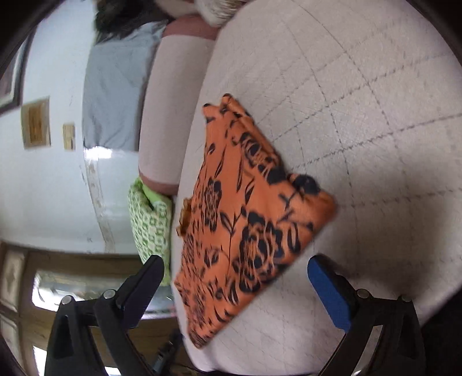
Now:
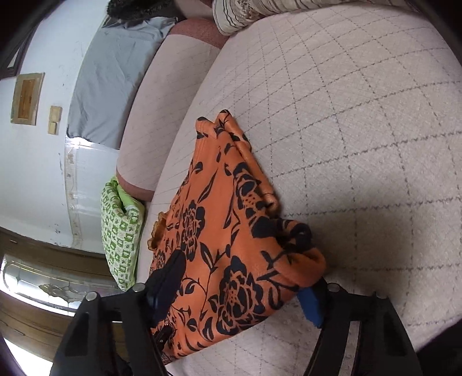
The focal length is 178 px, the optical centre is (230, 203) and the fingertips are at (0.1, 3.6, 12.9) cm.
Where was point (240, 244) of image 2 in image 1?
[257, 196]
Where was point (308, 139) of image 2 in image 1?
[296, 100]
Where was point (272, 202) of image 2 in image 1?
[276, 158]
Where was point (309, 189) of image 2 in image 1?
[303, 142]
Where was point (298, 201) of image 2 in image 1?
[295, 155]
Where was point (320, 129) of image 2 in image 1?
[304, 90]
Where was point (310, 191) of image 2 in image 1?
[304, 144]
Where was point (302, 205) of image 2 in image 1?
[299, 158]
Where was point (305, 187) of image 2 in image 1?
[299, 141]
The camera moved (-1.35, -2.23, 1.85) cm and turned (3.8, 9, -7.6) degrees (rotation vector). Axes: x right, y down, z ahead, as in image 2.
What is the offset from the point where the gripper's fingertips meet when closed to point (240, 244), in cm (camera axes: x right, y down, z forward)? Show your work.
In image 1: (257, 196)
Lens distortion: small
Without the rotation = (257, 196) rotated by (-3.8, -9, 7.6) degrees = (229, 210)
Disparity in y = 210 − 244 = -34 px
Pixels from centre = 210 − 203 = 7 px
Depth = (focal length × move down − pixels from centre × move ahead) / disparity = (178 × (-2.23) − 7 × 1.85) / (-34) = (-396.94 − 12.95) / (-34) = -409.89 / (-34) = 12.1 cm
Right of the camera = (x − centre x) × depth / focal length = (240 − 230) × 12.1 / 178 = 0.7 cm
Down from the camera = (y − centre y) × depth / focal length = (244 − 203) × 12.1 / 178 = 2.8 cm
Offset = (right, down, depth) − fingertips = (0.7, 2.8, 12.1) − (0.1, 3.6, 12.9) = (0.6, -0.8, -0.8) cm
Between the fingers? yes
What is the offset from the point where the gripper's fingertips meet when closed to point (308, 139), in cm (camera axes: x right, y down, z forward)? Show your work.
In image 1: (296, 100)
Lens distortion: too large to triangulate
Estimated depth ≈ 11.8 cm
Right of the camera ≈ 5.9 cm
Down from the camera ≈ -4.8 cm
Offset = (right, down, depth) − fingertips = (5.9, -4.8, 11.8) − (0.1, 3.6, 12.9) = (5.8, -8.4, -1.1) cm
Between the fingers? no
